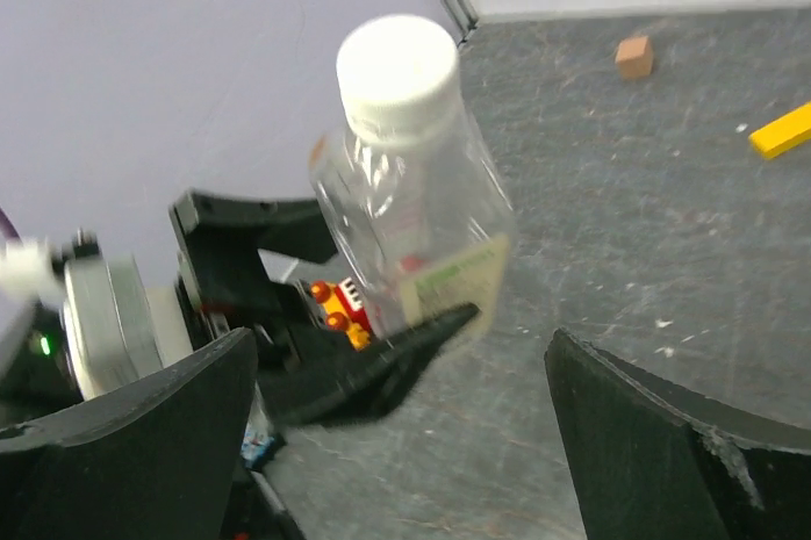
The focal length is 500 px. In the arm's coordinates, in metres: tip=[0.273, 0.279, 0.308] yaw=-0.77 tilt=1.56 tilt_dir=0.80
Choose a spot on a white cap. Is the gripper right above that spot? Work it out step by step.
White cap: at (396, 55)
Where the gripper would land: (638, 527)
Gap right in the image ≈ 0.024 m, after correcting for the viewing angle (in raw pixels, the point is left of the landing spot)
Gap up in the image ≈ 0.075 m
Image right, in the arm's axes = (cos(yaw), sin(yaw)) = (cos(-0.77), sin(-0.77)) = (0.718, -0.696)
Image up, in the arm's axes = (-sin(yaw), cos(yaw)) = (0.696, 0.718)
Move = gap right × image right + gap up × image up = 0.024 × (0.718, -0.696) + 0.075 × (0.696, 0.718) = (0.069, 0.037) m
New position = tip + move = (0.273, 0.279) + (0.069, 0.037) = (0.342, 0.316) m
Distance to move = √(0.069² + 0.037²) = 0.078 m
Lined up (within 0.02 m)? 0.078 ≥ 0.02, so no
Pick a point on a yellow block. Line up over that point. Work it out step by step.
Yellow block: at (808, 121)
Where the gripper would land: (638, 527)
Gap right in the image ≈ 0.216 m
Gap up in the image ≈ 0.271 m
Image right, in the arm's axes = (cos(yaw), sin(yaw)) = (cos(-0.77), sin(-0.77)) = (0.718, -0.696)
Image up, in the arm's axes = (-sin(yaw), cos(yaw)) = (0.696, 0.718)
Move = gap right × image right + gap up × image up = 0.216 × (0.718, -0.696) + 0.271 × (0.696, 0.718) = (0.344, 0.044) m
New position = tip + move = (0.273, 0.279) + (0.344, 0.044) = (0.617, 0.323) m
Distance to move = √(0.344² + 0.044²) = 0.347 m
Already lined up (within 0.02 m)? 0.347 ≥ 0.02, so no
